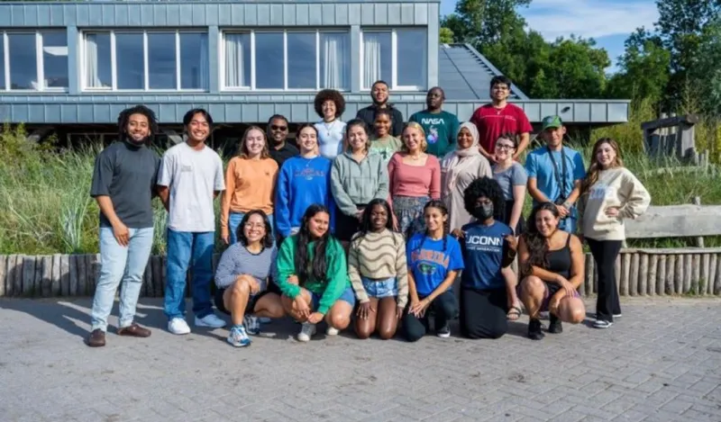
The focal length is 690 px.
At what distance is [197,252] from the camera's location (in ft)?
21.2

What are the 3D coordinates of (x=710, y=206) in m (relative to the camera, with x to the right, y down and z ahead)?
(4.31, -0.06, 8.50)

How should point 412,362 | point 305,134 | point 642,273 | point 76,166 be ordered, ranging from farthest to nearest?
point 76,166 > point 642,273 > point 305,134 > point 412,362

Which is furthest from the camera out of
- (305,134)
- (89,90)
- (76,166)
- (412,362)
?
(89,90)

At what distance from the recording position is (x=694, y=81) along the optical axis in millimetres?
36188

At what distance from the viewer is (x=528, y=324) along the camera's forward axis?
655 centimetres

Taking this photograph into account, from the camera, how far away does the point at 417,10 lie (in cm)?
1900

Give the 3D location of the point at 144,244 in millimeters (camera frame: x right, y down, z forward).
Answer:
(-1912, 295, 6117)

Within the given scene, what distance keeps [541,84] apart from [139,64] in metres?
32.2

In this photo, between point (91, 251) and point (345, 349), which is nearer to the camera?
point (345, 349)

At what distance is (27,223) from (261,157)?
4327mm

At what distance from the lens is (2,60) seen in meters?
20.1

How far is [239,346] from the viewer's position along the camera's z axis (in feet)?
19.3

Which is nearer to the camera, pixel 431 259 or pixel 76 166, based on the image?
pixel 431 259

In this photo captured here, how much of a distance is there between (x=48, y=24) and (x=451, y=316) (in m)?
17.8

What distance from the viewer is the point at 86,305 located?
7.73 metres

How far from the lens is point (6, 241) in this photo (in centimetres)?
899

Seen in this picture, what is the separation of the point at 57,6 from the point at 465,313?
17.8 meters

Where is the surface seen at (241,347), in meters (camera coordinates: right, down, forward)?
(-1.01, 1.16, 5.86)

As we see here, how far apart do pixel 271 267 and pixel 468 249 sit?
182 cm

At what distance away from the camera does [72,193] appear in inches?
382

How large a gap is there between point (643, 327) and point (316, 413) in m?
3.67
